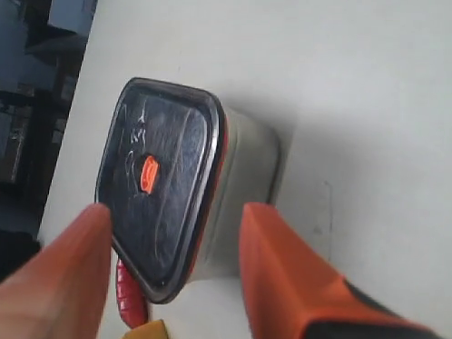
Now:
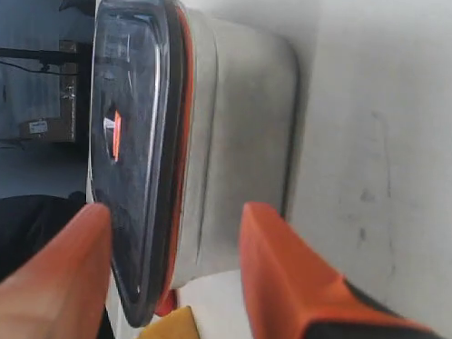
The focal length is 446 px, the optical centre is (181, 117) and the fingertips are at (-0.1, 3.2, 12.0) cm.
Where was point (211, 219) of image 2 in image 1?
[216, 239]
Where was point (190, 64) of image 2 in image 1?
[225, 138]
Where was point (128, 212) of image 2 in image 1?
[164, 225]
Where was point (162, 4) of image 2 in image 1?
[213, 99]
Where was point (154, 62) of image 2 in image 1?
[203, 133]
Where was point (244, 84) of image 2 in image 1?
[250, 155]
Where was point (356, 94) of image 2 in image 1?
[316, 170]
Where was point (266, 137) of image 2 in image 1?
[255, 190]
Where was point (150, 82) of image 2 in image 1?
[197, 144]
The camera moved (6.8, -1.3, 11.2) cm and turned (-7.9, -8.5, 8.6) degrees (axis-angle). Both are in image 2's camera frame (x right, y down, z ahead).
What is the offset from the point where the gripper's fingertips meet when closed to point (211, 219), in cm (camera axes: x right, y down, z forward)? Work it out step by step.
Same point in image 1: (216, 239)
Lens distortion: small
Without the rotation = (216, 239) rotated by (7.9, 8.5, -8.6) degrees = (295, 166)
Disparity in x = 295 − 211 = 84 px
Pixels from centre = 295 − 181 = 114 px
Depth = (focal length × move right − pixels from centre × move ahead) ÷ disparity = (446 × 6.8 − 114 × 11.2) ÷ 84 = (3032.8 − 1276.8) ÷ 84 = 1756 ÷ 84 = 20.9 cm
Right of the camera = (x − centre x) × depth ÷ focal length = (211 − 181) × 20.9 ÷ 446 = 1.4 cm
Down from the camera = (y − centre y) × depth ÷ focal length = (219 − 117) × 20.9 ÷ 446 = 4.8 cm
Offset = (right, down, depth) − fingertips = (1.4, 4.8, 20.9) − (-0.1, 3.2, 12.0) = (1.5, 1.6, 8.9) cm
Would the fingertips close on that exact spot? no
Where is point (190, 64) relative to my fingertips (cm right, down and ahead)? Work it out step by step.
Same point in image 1: (225, 138)
Lens distortion: small
Without the rotation = (225, 138) rotated by (7.9, 8.5, -8.6) degrees = (292, 64)
Disparity in x = 292 − 190 = 102 px
Pixels from centre = 292 − 181 = 111 px
Depth = (focal length × move right − pixels from centre × move ahead) ÷ disparity = (446 × 6.8 − 111 × 11.2) ÷ 102 = (3032.8 − 1243.2) ÷ 102 = 1789.6 ÷ 102 = 17.5 cm
Right of the camera = (x − centre x) × depth ÷ focal length = (190 − 181) × 17.5 ÷ 446 = 0.4 cm
Down from the camera = (y − centre y) × depth ÷ focal length = (64 − 117) × 17.5 ÷ 446 = -2.1 cm
Offset = (right, down, depth) − fingertips = (0.4, -2.1, 17.5) − (-0.1, 3.2, 12.0) = (0.5, -5.3, 5.5) cm
Would the fingertips close on that exact spot? no
